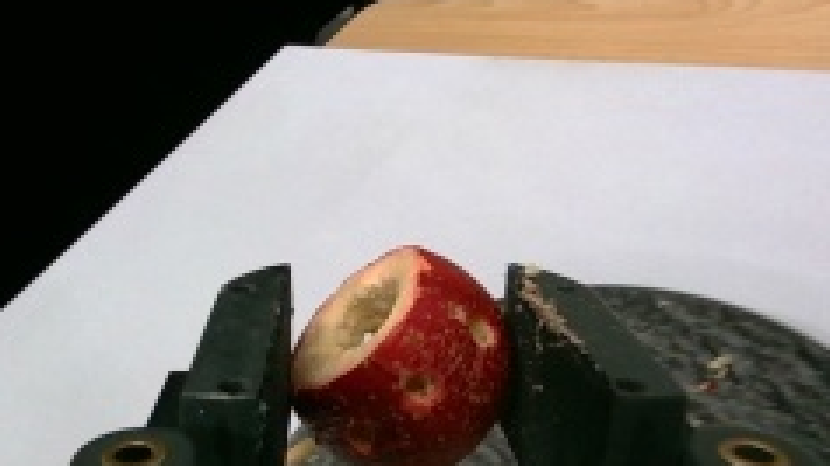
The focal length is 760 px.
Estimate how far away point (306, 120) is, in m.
0.49
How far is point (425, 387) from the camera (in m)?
0.09
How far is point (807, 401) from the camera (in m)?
0.21
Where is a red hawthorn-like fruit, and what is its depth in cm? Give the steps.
Position in the image: (397, 348)
Opposite edges: (328, 446), (486, 287)
Span in pixels = √((486 - 328)² + (446 - 287)²) = 224 px
True span ≈ 2.7 cm
Depth = focal length · true span / span in pixels = 760 · 2.7 / 224 = 9.2 cm
